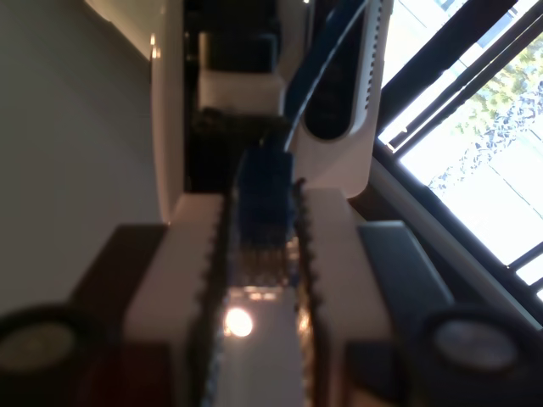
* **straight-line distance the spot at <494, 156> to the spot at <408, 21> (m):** 0.86
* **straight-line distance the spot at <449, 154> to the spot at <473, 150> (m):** 0.14
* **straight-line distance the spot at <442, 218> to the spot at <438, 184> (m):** 0.21
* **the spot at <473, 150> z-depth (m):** 2.80
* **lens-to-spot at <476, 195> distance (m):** 2.83
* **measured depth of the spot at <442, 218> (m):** 2.76
